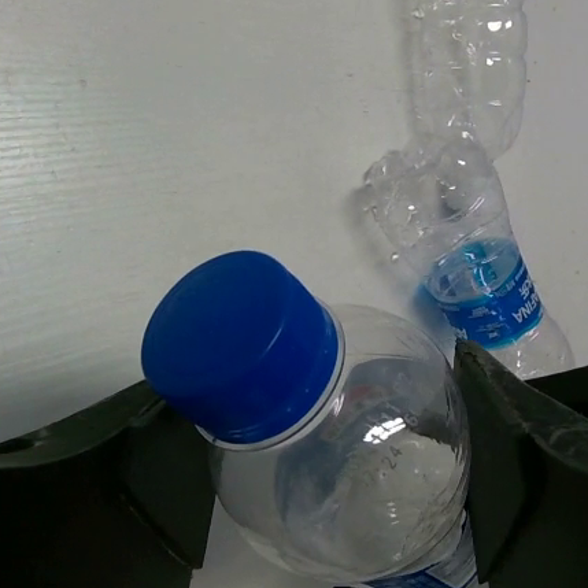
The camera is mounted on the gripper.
Q: Is the blue label located at x=477, y=278 at a larger or smaller distance from the camera than the cap located at x=240, y=344? Say farther or closer.
A: farther
Q: If the blue label located at x=477, y=278 stays put, which way does the cap located at x=240, y=344 go to reach it, right or left?
A: right
Q: From what you can see, is the cap located at x=240, y=344 too wide to fit between fingers opened to 20 millimetres? Write 1 for yes and 0 for no.
A: 1
